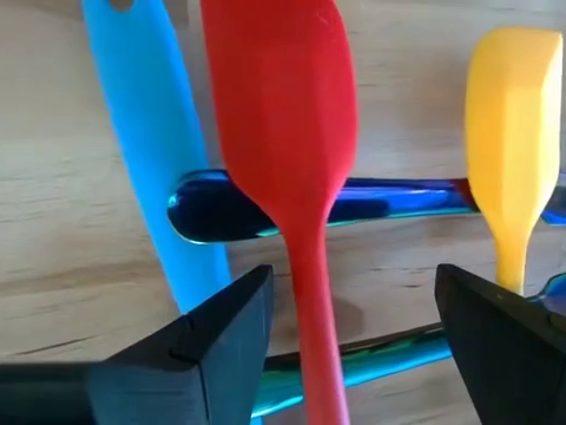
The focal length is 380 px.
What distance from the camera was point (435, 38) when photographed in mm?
136

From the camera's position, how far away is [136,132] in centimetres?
10.9

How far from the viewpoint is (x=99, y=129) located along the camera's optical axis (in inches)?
4.64

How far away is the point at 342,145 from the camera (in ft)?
0.348

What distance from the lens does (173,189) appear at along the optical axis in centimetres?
10.8

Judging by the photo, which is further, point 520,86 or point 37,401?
point 520,86

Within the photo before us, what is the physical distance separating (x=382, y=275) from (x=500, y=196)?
50mm

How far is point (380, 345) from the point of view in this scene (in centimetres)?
11.8

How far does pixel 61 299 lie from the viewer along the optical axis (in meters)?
0.120

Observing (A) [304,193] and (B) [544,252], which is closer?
(A) [304,193]

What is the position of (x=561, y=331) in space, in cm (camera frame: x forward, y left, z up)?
(6.2, -4.9, -2.1)

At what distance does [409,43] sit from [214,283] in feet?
0.355

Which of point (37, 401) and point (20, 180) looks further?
point (20, 180)

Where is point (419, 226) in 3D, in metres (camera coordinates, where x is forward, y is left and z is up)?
(0.142, -0.053, -0.005)

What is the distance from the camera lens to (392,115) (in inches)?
5.35

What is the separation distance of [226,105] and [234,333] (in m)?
0.060

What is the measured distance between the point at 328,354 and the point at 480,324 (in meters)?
0.046
